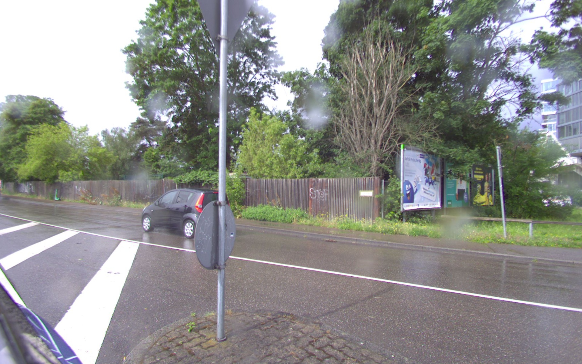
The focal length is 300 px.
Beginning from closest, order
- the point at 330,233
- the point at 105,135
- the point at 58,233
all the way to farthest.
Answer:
1. the point at 58,233
2. the point at 330,233
3. the point at 105,135

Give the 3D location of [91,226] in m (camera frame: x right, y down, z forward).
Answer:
(-7.85, 1.77, 12.19)

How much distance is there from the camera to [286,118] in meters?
18.2

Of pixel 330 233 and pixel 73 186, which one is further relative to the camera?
pixel 73 186

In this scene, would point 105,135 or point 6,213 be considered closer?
point 6,213

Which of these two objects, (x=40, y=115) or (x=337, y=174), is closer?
(x=337, y=174)

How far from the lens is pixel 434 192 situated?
14247mm

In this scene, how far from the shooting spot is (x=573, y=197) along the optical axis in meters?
19.7

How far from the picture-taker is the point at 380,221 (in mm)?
11634

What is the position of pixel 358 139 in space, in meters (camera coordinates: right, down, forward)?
(3.30, -1.84, 13.84)

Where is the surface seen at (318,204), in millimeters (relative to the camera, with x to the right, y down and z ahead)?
(1451, 1037, 13637)

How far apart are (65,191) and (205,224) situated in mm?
30882

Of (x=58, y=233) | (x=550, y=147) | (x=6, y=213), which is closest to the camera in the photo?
(x=58, y=233)

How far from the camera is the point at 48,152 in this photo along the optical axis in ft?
105

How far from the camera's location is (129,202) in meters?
23.6

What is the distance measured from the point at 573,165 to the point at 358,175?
53.9 ft

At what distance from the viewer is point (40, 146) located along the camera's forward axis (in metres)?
32.9

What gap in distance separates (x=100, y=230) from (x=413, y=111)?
15.8 meters

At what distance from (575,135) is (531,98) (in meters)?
69.6

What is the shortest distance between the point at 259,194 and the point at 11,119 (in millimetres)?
40176

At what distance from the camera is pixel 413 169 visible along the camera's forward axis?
1285 cm

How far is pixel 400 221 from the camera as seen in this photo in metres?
11.7

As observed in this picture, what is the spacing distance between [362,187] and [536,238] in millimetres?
5708
